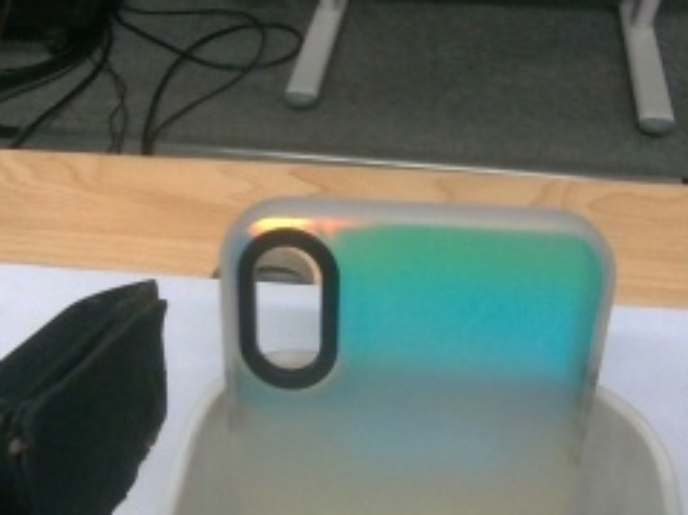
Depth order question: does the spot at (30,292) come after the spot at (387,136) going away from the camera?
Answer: No
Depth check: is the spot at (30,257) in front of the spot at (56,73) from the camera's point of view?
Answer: Yes
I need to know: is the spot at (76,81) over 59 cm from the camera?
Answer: Yes
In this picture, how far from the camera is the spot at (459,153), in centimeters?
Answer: Around 128 cm.
